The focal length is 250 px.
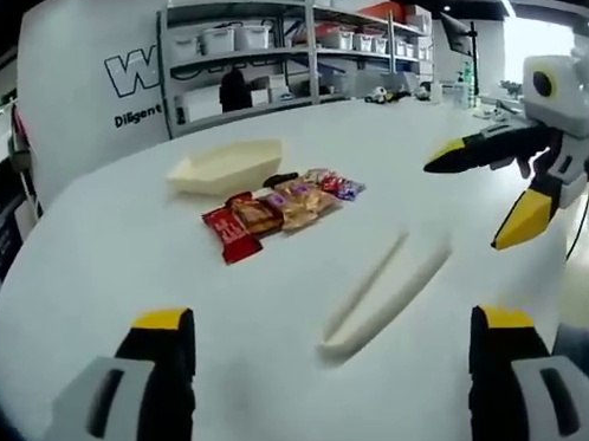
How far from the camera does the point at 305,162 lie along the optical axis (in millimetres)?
421

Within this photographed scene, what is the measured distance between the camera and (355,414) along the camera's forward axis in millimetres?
95

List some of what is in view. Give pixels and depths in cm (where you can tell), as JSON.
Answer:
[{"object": "shallow cream container", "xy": [224, 167], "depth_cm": 43.5}, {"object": "wrapped snacks", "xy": [280, 206], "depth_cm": 25.8}, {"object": "white table", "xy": [101, 260]}]

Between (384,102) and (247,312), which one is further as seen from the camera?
(384,102)

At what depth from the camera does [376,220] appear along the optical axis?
242mm

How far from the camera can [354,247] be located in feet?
0.695

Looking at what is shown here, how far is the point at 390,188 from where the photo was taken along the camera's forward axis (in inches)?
11.66

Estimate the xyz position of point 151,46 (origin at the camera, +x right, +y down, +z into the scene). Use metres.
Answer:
(-1.506, -1.642, 1.724)

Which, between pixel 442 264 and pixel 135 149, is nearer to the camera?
pixel 442 264

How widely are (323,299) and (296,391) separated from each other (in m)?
0.070

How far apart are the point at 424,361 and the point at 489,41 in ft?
19.467

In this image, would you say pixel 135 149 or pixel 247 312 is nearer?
pixel 247 312

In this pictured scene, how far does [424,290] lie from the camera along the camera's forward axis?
0.157 meters

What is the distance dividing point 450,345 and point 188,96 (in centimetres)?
229.4

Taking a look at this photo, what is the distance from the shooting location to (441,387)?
94 mm

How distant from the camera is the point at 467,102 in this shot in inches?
35.23

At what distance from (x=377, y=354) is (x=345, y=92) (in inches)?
114.65

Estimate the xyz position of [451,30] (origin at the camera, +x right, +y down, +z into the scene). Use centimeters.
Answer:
(115.5, -146.9, 120.8)
